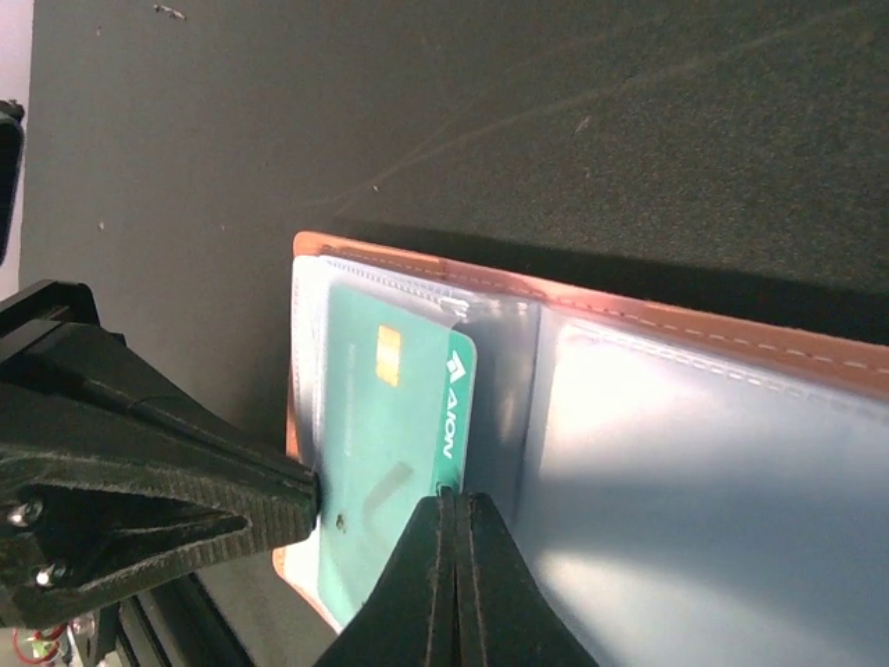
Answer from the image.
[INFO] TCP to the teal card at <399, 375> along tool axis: 2.2 centimetres
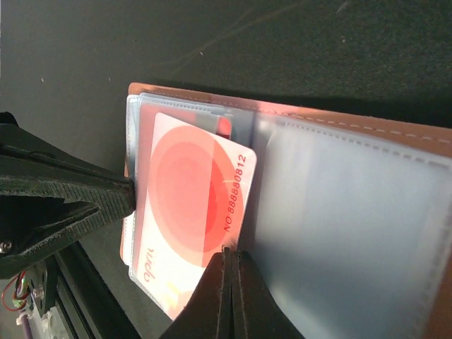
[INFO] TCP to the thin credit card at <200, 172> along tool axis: 1.8 centimetres
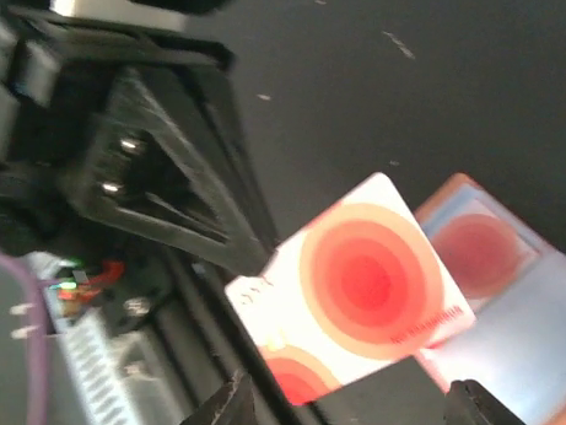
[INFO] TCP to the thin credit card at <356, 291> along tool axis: 6.4 centimetres
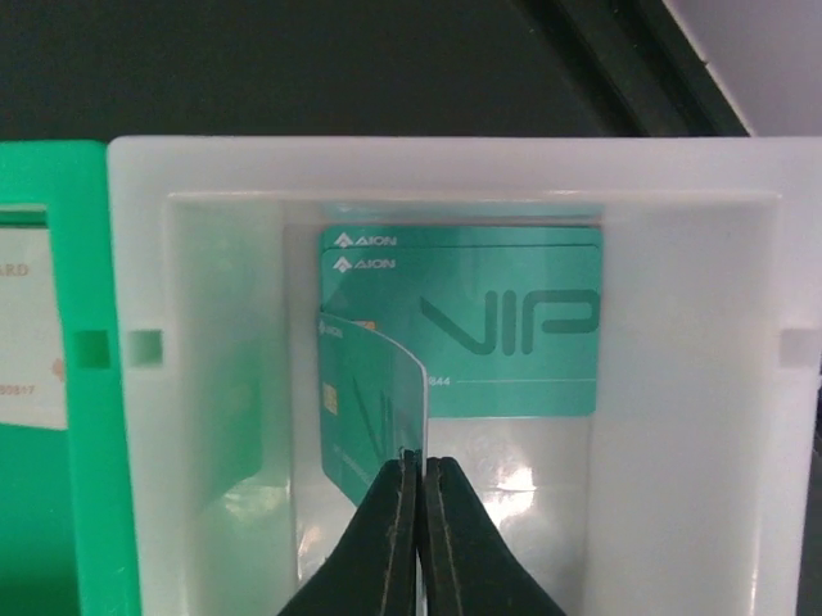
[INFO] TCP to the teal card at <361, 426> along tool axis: 3.5 centimetres
